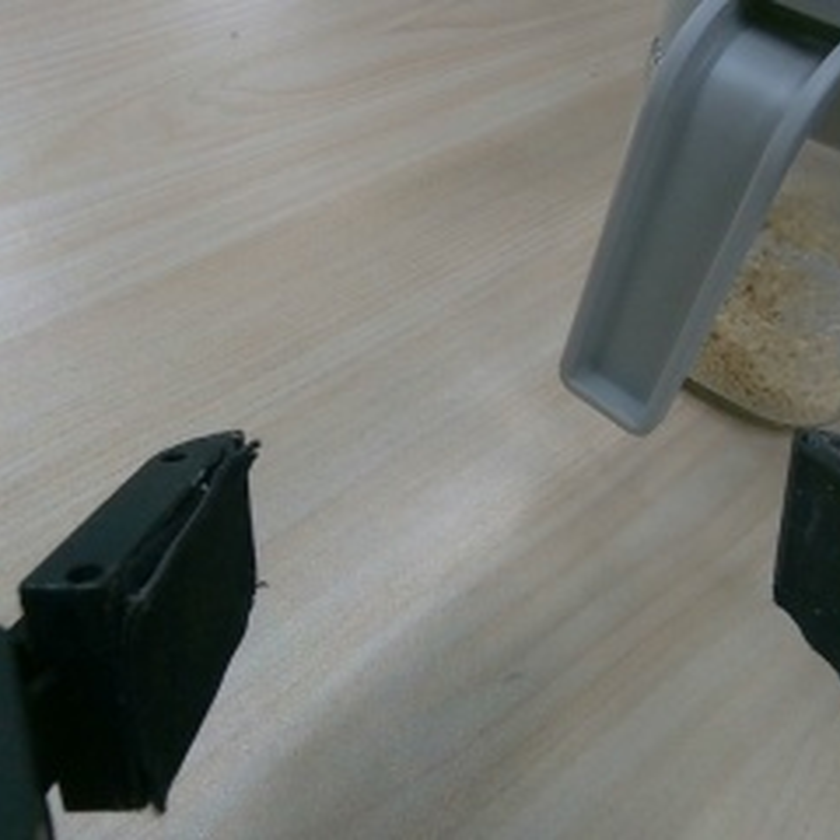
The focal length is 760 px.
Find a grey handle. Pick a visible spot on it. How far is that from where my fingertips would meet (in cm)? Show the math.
Where the fingertips would meet: at (523, 470), depth: about 11.4 cm
Grey handle: at (743, 85), depth: about 10.6 cm
Ahead = object depth - fingertip depth = 10.6 - 11.4 = -0.8 cm
Right of the fingertips: about 3.0 cm
Down from the fingertips: about -5.4 cm
Distance = sqrt(ahead^2 + right^2 + down^2) = sqrt((-0.8)^2 + 3.0^2 + (-5.4)^2) = 6.2 cm
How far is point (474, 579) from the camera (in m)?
0.147
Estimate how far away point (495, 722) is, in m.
0.131
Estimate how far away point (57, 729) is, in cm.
6.4
